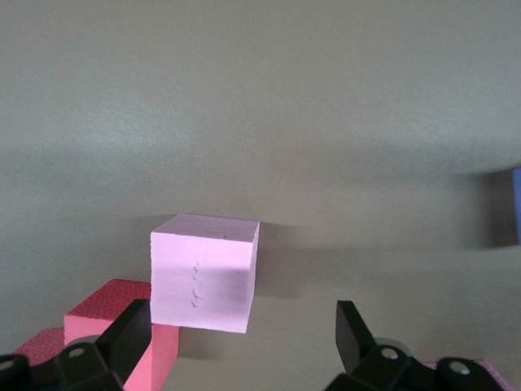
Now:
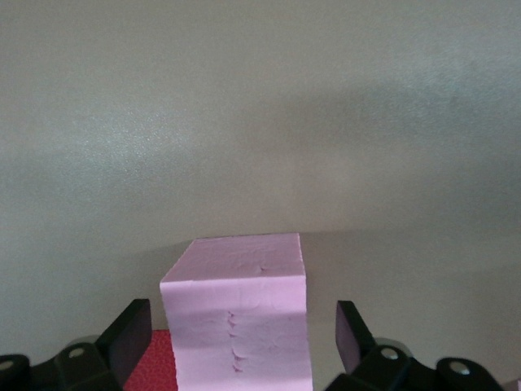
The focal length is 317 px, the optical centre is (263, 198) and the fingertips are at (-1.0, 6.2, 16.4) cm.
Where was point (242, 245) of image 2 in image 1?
[215, 221]
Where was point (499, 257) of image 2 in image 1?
[406, 265]
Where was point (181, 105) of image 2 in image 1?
[188, 111]
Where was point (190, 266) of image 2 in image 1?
[174, 227]
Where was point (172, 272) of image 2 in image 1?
[160, 228]
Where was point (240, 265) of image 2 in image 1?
[210, 231]
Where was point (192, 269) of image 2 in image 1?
[175, 228]
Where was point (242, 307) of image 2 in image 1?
[206, 259]
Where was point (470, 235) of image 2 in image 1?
[387, 245]
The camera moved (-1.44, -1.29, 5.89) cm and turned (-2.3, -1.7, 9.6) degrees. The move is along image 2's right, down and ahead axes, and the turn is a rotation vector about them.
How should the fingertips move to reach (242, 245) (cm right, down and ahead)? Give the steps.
In image 1: (215, 221)
Lens distortion: small
With the camera's turn undone = (215, 221) rotated by (2.3, 1.7, -9.6) degrees = (228, 215)
Parallax in y = 215 - 245 = -30 px
Pixels from centre = 215 - 198 = 17 px
Depth = (focal length · move down - pixels from centre · move ahead) / parallax = (317 · (-1.29) - 17 · 5.89) / (-30) = (-408.93 - 100.13) / (-30) = -509.06 / (-30) = 17.0 cm
Right of the camera = (x - centre x) · depth / focal length = (242 - 263) · 17.0 / 317 = -1.1 cm
Down from the camera = (y - centre y) · depth / focal length = (245 - 198) · 17.0 / 317 = 2.5 cm
Offset = (right, down, depth) - fingertips = (-1.1, 2.5, 17.0) - (-1.0, 6.2, 16.4) = (-0.1, -3.7, 0.6) cm
Between the fingers? no
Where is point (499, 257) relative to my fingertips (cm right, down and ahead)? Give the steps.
In image 1: (406, 265)
Lens distortion: small
With the camera's turn undone = (406, 265) rotated by (2.3, 1.7, -9.6) degrees = (425, 227)
Parallax in x = 425 - 499 = -74 px
Pixels from centre = 425 - 263 = 162 px
Depth = (focal length · move right - pixels from centre · move ahead) / parallax = (317 · (-1.44) - 162 · 5.89) / (-74) = (-456.48 - 954.18) / (-74) = -1410.66 / (-74) = 19.1 cm
Right of the camera ≈ 14.4 cm
Down from the camera ≈ 3.6 cm
Offset = (right, down, depth) - fingertips = (14.4, 3.6, 19.1) - (-1.0, 6.2, 16.4) = (15.4, -2.6, 2.7) cm
Between the fingers? no
